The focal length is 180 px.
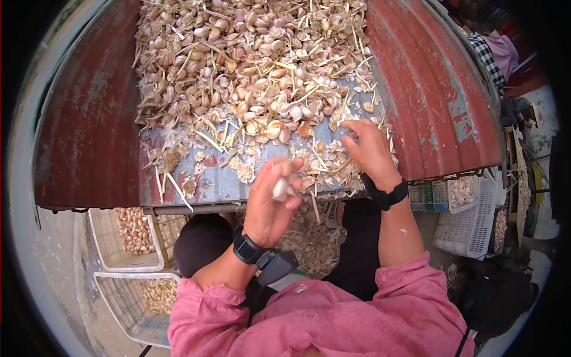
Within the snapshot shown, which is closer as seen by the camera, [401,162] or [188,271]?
[188,271]

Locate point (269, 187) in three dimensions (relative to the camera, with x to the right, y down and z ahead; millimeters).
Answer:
(-20, 11, 232)

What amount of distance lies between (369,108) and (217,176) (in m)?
0.365

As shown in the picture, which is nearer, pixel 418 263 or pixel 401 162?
pixel 418 263

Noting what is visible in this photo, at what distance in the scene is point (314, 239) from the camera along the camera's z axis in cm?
72.0

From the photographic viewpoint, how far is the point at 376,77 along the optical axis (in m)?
0.378

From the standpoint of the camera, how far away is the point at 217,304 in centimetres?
22.2

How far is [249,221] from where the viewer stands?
9.53 inches

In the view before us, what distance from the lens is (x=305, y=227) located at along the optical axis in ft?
2.294

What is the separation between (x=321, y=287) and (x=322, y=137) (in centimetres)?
33.4

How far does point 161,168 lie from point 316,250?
65.1cm

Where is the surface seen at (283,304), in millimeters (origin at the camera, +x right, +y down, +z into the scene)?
(-4, 269, 323)

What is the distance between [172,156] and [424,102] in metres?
0.498

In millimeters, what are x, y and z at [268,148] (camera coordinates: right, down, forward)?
(-32, -57, 343)

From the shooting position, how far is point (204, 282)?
232 mm

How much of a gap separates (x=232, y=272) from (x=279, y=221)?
0.104m

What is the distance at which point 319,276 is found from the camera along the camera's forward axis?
72.4 centimetres

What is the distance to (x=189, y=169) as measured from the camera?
32.3cm

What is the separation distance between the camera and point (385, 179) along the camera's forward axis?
244mm

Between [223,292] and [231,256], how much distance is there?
0.061 m
